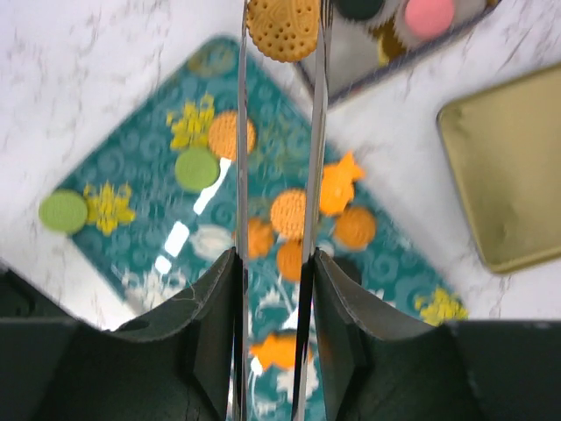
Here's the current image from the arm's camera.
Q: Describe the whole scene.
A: A gripper with two long, thin fingers reaches over a teal patterned cloth lying on a pale surface. Round orange, tan and green pieces are scattered about with yellow splat-shaped ones, orange animal-like shapes and a few white items. A box holding a pink and a dark round piece is at the top, and an empty tan tray is on the right.
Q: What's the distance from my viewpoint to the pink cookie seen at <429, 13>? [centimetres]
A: 31.0 centimeters.
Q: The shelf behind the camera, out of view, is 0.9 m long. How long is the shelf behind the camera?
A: 0.9 m
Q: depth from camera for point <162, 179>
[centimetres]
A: 35.6 centimeters.
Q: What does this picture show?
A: It shows a two-fingered gripper above a teal cloth strewn with colourful cookie-like pieces, with a box and a tan tray nearby.
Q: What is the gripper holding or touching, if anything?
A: A round orange-brown cookie-like piece
